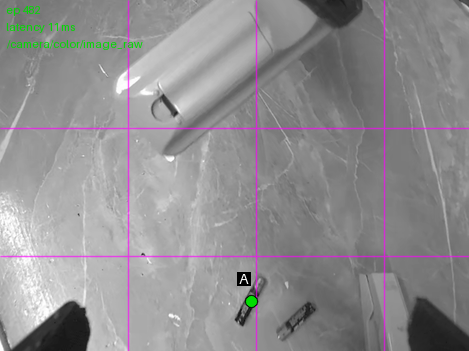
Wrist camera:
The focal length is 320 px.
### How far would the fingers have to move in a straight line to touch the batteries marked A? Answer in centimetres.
24.3cm.

